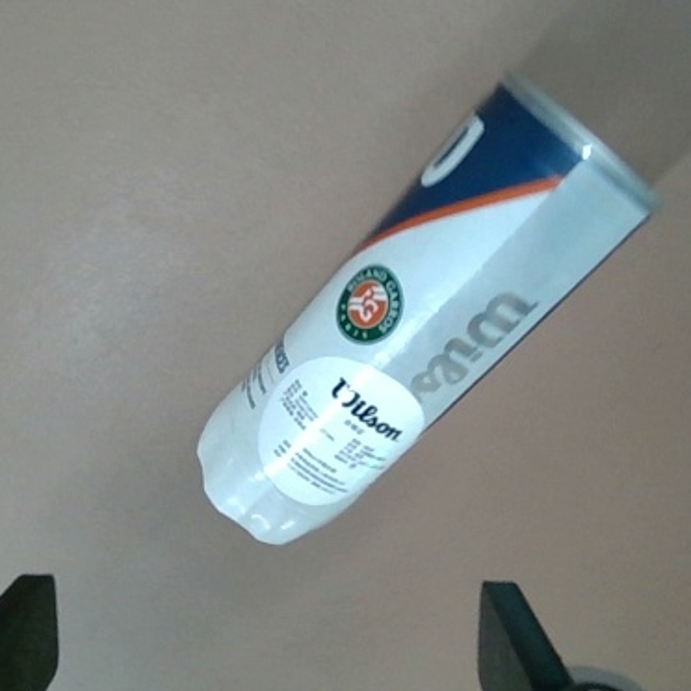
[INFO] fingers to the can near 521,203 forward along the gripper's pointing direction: 8.6 centimeters
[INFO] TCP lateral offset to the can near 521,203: right by 7.9 centimeters
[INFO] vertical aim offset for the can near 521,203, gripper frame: up by 10.4 centimeters
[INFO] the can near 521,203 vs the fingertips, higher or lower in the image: higher
